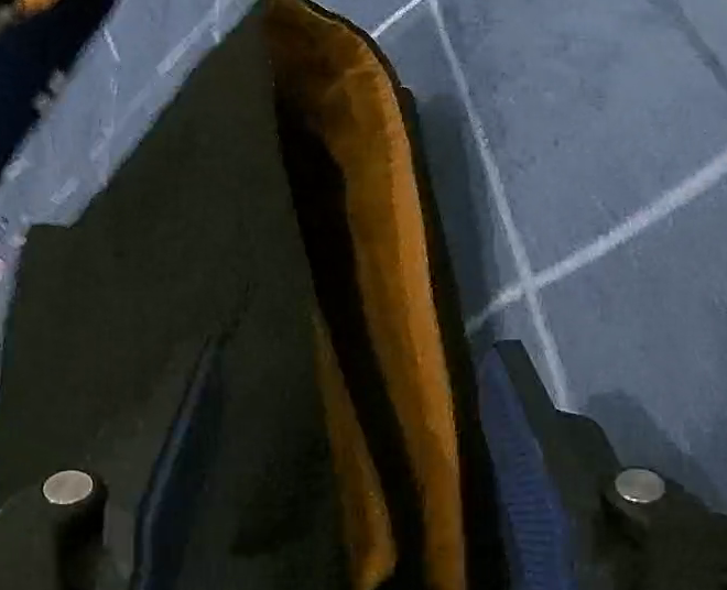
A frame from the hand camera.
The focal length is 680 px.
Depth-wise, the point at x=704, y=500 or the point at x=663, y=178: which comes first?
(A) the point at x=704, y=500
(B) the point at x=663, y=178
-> A
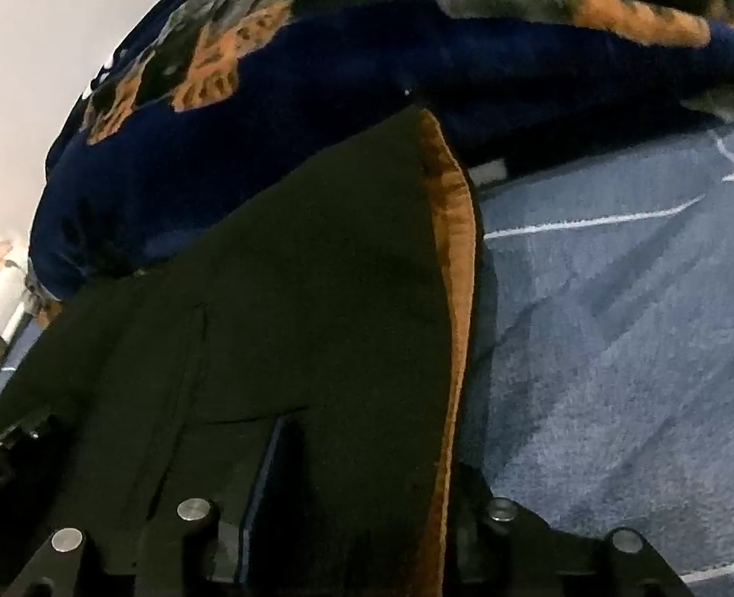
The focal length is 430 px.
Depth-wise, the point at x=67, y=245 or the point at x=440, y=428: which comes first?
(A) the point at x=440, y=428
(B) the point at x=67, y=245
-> A
